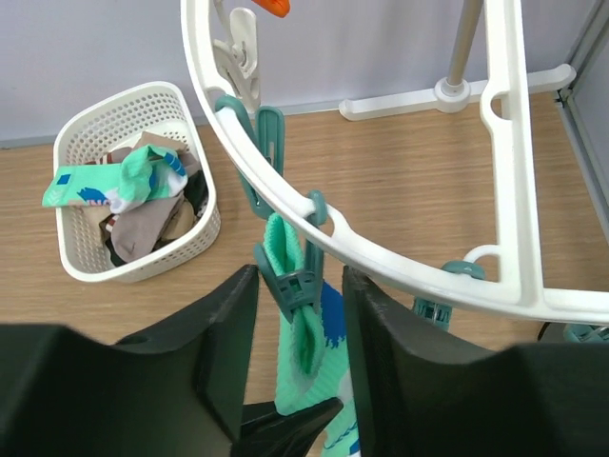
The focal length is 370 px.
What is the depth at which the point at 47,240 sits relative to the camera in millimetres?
652

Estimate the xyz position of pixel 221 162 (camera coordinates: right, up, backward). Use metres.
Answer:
(-0.150, 0.117, -0.659)

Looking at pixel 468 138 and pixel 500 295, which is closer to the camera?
pixel 500 295

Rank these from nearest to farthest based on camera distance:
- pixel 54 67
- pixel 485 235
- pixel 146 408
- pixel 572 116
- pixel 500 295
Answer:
pixel 146 408, pixel 500 295, pixel 485 235, pixel 572 116, pixel 54 67

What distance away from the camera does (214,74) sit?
0.554ft

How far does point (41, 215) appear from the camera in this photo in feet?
2.236

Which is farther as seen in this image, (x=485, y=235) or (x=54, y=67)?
(x=54, y=67)

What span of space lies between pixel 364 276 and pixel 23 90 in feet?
2.760

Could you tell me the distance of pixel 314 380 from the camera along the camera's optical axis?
0.782 feet

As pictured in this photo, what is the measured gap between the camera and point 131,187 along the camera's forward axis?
51.5 centimetres

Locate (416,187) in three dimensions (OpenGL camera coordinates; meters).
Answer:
(0.168, 0.062, -0.566)

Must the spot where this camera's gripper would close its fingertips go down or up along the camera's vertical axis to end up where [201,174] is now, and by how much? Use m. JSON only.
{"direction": "up", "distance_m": 0.101}

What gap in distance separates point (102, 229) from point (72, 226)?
0.043m

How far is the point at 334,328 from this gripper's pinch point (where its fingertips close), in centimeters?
11.2

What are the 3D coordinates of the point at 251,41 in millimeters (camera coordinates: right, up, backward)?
(-31, 106, -211)

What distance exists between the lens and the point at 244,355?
0.372 feet

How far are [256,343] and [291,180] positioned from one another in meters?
0.263

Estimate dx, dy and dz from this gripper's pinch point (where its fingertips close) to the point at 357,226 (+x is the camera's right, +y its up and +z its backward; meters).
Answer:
(0.079, 0.021, -0.405)

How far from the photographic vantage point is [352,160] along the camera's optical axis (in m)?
0.610

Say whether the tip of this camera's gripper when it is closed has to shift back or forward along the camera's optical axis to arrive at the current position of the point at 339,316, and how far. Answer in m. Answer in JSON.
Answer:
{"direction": "forward", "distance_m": 0.100}

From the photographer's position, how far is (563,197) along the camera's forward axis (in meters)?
0.516

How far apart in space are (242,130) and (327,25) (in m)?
0.486

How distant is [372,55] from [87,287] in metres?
0.593

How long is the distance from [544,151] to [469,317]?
0.937ft

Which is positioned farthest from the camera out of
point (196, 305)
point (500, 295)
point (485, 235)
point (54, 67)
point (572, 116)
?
point (54, 67)

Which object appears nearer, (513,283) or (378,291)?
(378,291)

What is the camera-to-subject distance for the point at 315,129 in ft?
2.145
